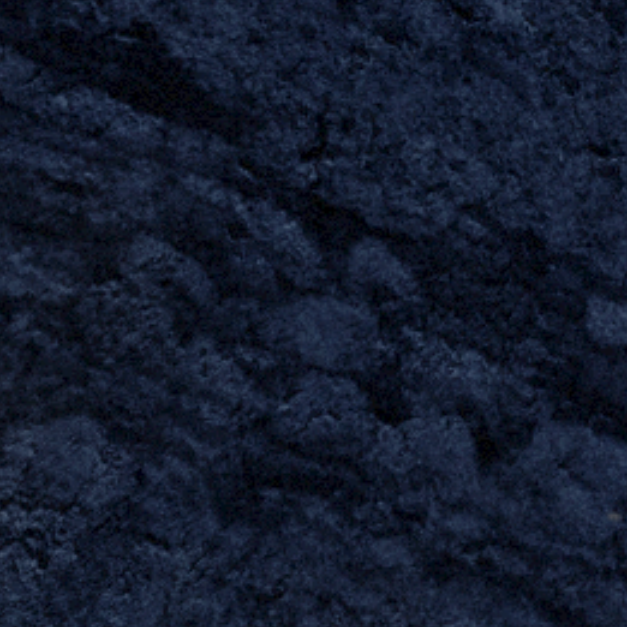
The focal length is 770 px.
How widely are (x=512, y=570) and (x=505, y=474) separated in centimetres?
23

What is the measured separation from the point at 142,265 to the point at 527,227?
108 centimetres

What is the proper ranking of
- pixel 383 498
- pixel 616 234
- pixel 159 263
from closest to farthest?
pixel 159 263 < pixel 383 498 < pixel 616 234

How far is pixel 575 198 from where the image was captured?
2.25 metres

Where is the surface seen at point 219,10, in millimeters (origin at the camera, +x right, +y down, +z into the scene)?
(-225, -731, 1734)

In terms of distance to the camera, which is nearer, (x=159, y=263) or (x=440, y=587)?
(x=159, y=263)

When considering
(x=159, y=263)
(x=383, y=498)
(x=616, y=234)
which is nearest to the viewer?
(x=159, y=263)

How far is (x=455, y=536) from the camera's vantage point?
2136 mm

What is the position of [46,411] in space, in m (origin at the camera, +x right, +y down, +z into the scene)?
(-0.57, 0.19, 1.65)

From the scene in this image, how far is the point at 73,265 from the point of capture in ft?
5.40

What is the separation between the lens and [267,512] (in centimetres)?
190

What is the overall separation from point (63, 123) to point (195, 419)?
2.38 feet

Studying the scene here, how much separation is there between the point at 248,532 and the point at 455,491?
1.82ft

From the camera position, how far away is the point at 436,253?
2.05m

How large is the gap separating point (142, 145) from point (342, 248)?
0.56 meters

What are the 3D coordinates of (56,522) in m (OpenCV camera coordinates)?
(-0.54, 0.41, 1.69)

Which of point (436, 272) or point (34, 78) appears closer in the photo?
point (34, 78)

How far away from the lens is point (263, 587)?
1.91 m

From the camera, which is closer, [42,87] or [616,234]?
[42,87]

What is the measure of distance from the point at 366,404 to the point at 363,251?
370 millimetres

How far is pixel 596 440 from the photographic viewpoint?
232cm

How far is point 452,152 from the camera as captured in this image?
2056 millimetres

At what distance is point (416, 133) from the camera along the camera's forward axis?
200 centimetres
